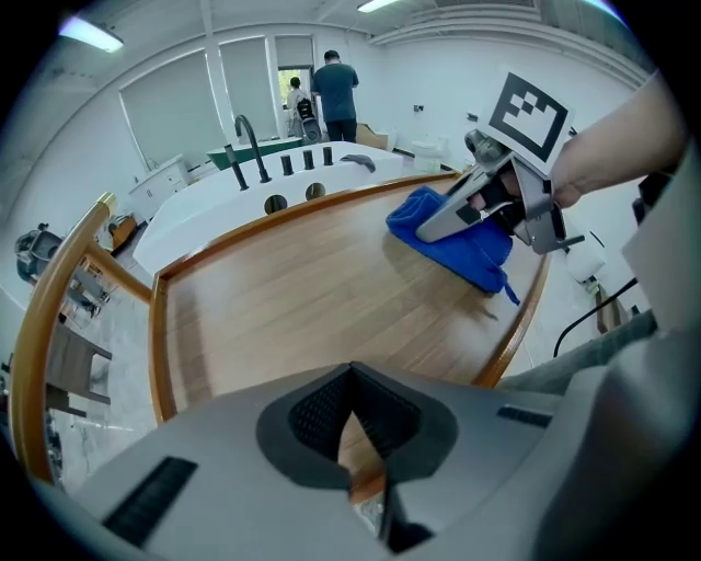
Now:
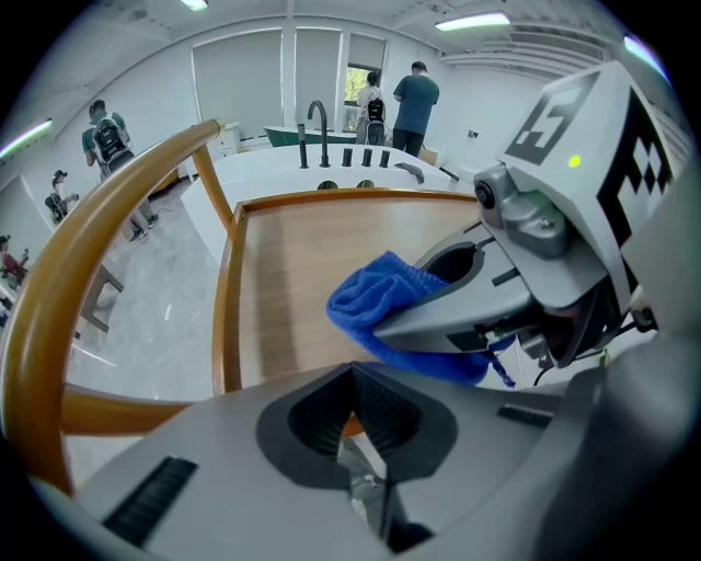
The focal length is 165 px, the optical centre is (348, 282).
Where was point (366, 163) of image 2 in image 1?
[309, 166]
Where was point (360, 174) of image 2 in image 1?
[306, 179]
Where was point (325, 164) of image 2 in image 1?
[266, 179]
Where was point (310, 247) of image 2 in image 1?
[225, 313]
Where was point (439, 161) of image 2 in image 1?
[391, 143]
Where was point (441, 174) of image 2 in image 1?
[393, 156]
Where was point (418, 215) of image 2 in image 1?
[357, 223]
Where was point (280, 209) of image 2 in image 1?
[196, 268]
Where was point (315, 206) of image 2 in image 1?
[231, 252]
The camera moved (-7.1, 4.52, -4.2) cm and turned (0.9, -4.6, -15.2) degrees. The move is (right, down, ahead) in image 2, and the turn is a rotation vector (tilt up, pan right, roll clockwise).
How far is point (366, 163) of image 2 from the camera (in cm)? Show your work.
In image 1: (309, 166)
Lens distortion: too large to triangulate
Estimated depth ≈ 71.6 cm
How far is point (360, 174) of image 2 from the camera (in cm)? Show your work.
In image 1: (306, 179)
Lens distortion: too large to triangulate
Estimated depth ≈ 73.3 cm
